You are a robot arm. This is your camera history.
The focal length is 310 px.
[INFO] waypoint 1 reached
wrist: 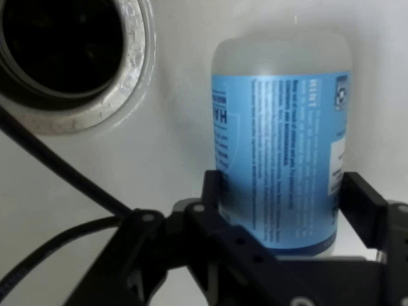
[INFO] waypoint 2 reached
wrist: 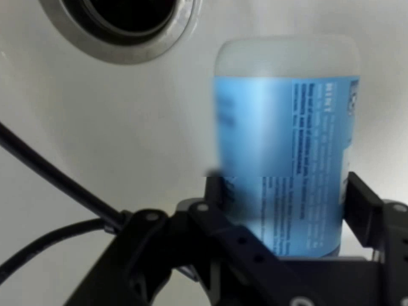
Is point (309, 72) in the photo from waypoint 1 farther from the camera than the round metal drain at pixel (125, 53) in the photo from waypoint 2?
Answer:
no
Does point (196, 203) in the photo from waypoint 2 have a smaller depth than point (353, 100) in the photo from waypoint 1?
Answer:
yes
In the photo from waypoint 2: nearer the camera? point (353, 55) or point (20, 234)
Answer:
point (353, 55)
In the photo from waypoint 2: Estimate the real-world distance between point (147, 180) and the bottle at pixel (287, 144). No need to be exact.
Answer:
213 millimeters
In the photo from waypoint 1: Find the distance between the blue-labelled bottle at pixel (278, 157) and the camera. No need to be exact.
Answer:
137 millimeters
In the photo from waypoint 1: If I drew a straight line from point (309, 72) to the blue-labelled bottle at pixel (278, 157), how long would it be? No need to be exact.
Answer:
38 millimeters
